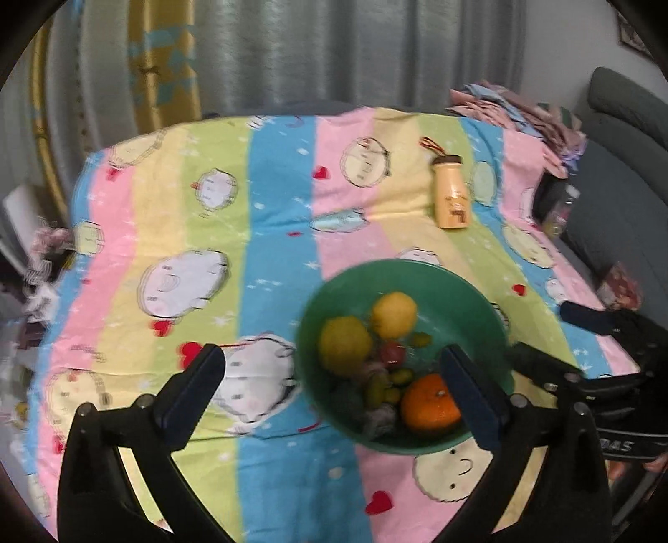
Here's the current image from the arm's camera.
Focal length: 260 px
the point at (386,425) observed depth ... 8.0 inches
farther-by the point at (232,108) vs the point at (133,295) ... 12.0 inches
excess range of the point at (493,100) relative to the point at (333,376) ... 8.7 inches
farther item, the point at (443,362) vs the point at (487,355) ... The point at (487,355)
